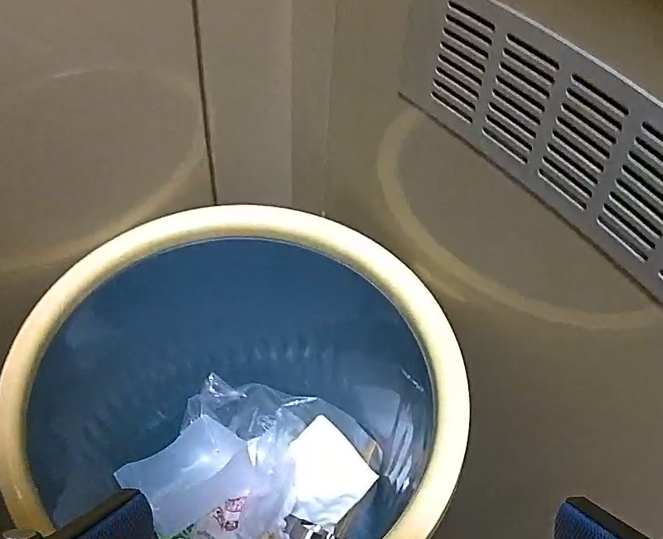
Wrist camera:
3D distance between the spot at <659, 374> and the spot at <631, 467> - 3 inches
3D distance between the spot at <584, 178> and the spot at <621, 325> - 3 inches
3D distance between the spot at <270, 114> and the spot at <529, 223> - 9 inches
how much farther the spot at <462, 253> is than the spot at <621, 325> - 3 inches
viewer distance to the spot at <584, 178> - 10 inches
